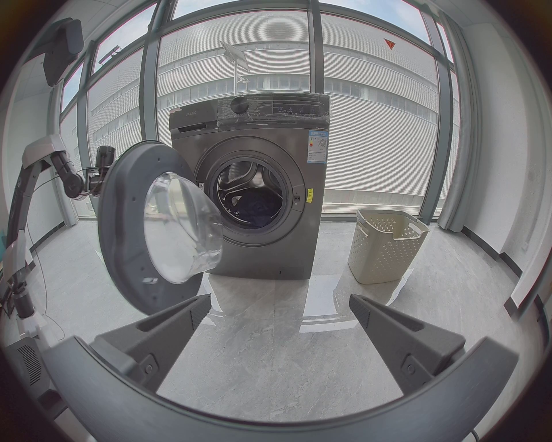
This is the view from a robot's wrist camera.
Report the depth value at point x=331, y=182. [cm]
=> 126.9 cm.
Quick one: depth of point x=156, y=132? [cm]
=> 104.4 cm.
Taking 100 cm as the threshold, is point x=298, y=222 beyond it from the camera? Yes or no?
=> No.
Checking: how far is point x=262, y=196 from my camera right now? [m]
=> 0.622 m.
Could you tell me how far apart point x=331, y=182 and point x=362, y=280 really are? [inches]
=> 34.6 in.
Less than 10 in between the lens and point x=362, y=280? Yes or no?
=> No.
